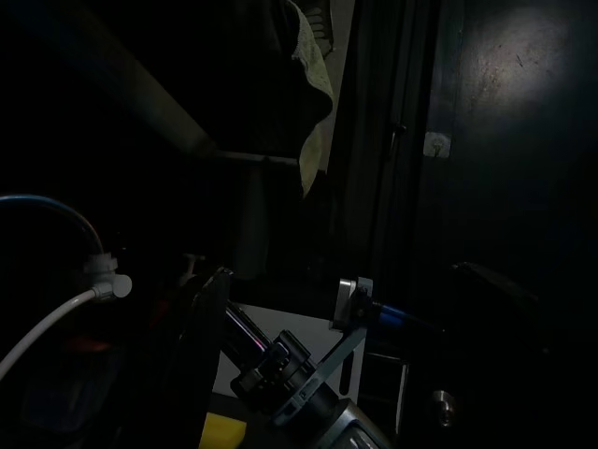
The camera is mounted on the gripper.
(1) Find the depth of the point at (519, 119). In inches, please.
Solution: roughly 31.7 in
(2) Measure how far the point at (359, 364) and the point at (387, 39) are from each other. In inches, please.
Solution: roughly 28.7 in
(3) So how far away from us is the point at (448, 205) in this picture? In inches, please.
Solution: roughly 31.3 in
(4) Tell me the distance from the viewpoint to the point at (358, 126). In inches, please.
Solution: roughly 34.5 in
(5) Calculate the distance from the point at (471, 75) to the point at (389, 168). In inches, please.
Solution: roughly 10.7 in
(6) The point at (387, 39) vs the point at (359, 364), which is nearer the lens?
Solution: the point at (359, 364)
